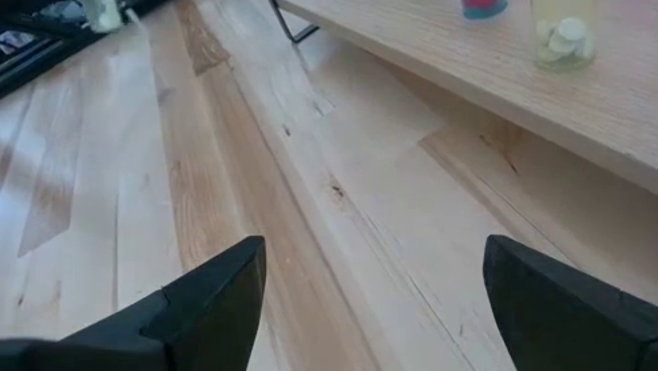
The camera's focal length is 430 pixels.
Pixel [506, 218] or pixel [574, 347], farther from camera?
[A] pixel [506, 218] [B] pixel [574, 347]
Answer:
[A]
What depth does the camera see pixel [544, 347] at?
[A] 0.079 meters [B] 0.031 meters [C] 0.049 meters
Answer:
[A]
Find the real distance, not the image one, between pixel [570, 198] and pixel [544, 347].
[A] 0.134 meters [B] 0.573 meters [C] 0.277 meters
Answer:
[A]
Which one is less deep in the scene, pixel [408, 19] or pixel [87, 68]?
[A] pixel [87, 68] [B] pixel [408, 19]
Answer:
[B]
Estimate the real-world distance between pixel [574, 347] and pixel [408, 19].
[A] 0.336 meters [B] 0.222 meters
Answer:
[B]
